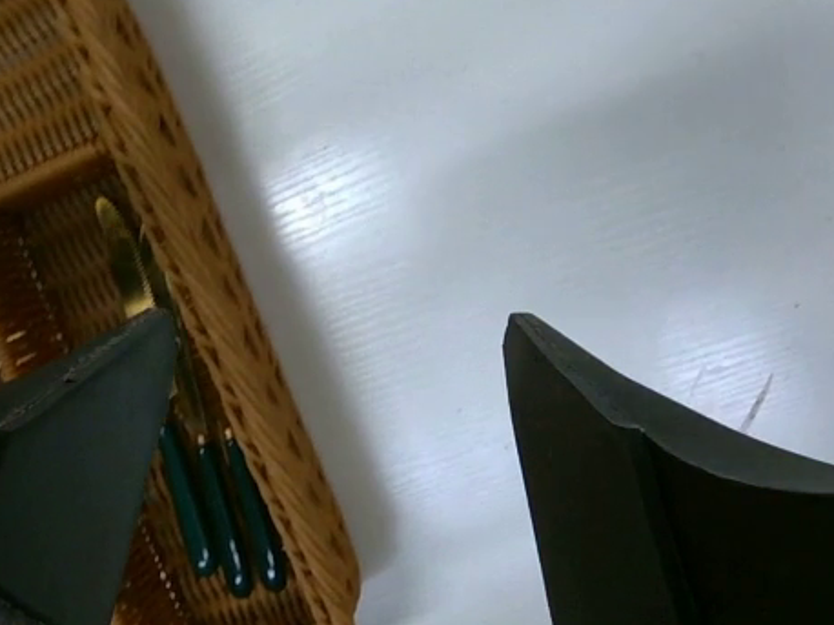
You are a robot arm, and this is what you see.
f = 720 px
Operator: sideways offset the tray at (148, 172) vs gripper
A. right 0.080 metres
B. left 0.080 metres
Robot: B. left 0.080 metres
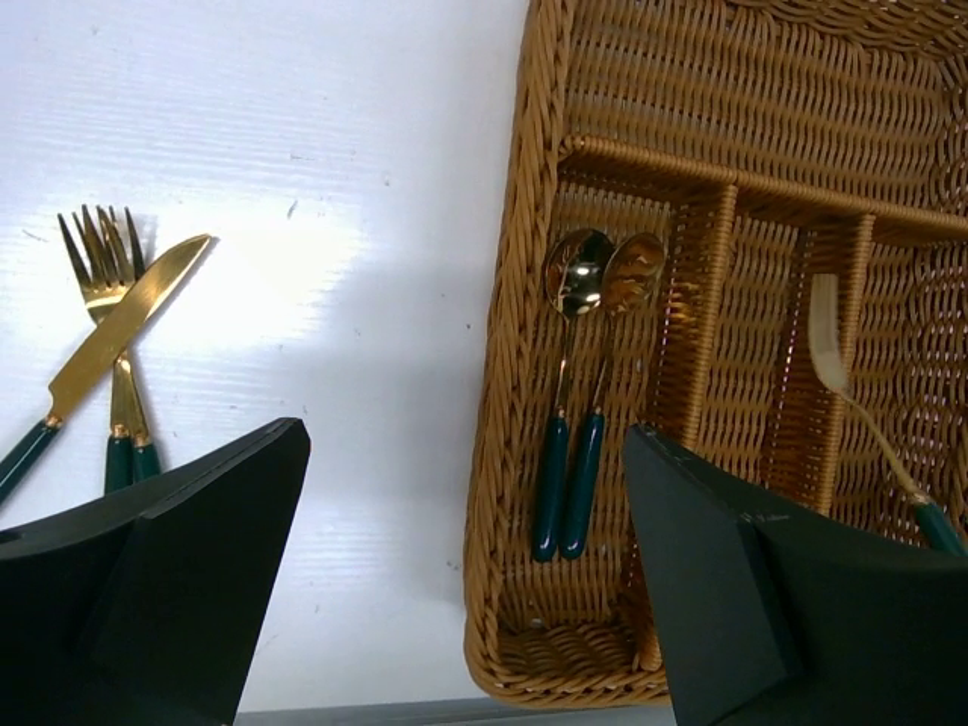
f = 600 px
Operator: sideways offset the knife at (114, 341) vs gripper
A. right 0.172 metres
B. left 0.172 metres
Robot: B. left 0.172 metres
